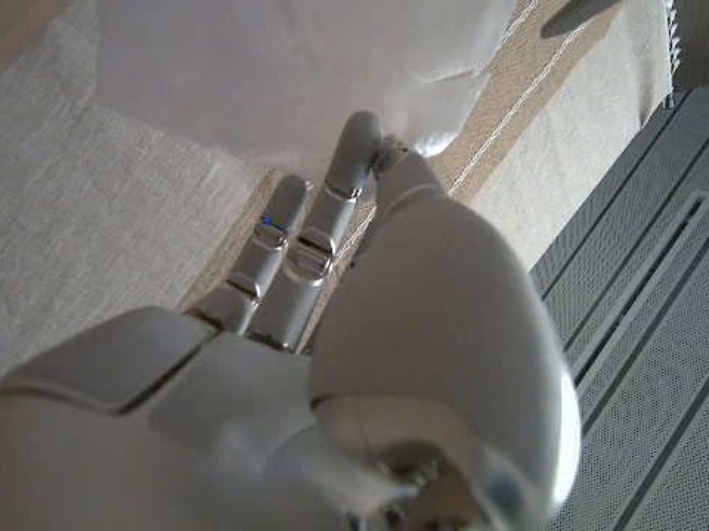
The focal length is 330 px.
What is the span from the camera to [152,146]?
0.394m

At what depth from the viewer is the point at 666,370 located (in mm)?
1044

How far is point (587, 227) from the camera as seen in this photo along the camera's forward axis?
1.480 m

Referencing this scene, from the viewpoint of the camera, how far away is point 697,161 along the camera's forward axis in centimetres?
134.3

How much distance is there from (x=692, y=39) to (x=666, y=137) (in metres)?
0.356

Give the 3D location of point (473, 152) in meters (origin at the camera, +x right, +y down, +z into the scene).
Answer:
(0.221, -0.192, 0.604)

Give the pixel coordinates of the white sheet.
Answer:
(302, 67)

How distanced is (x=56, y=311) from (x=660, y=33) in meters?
1.213

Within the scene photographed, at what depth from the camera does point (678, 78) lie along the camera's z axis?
1497 millimetres

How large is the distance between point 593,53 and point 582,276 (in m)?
0.978

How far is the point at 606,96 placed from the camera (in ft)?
2.348

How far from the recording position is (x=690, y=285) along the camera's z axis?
3.711 feet

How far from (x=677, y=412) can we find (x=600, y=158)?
810mm

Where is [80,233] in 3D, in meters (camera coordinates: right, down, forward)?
(-0.307, -0.033, 0.384)

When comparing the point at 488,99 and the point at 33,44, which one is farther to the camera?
the point at 488,99

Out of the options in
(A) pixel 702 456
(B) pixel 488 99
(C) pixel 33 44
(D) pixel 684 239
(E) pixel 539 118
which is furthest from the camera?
(D) pixel 684 239

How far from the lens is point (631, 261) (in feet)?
4.232
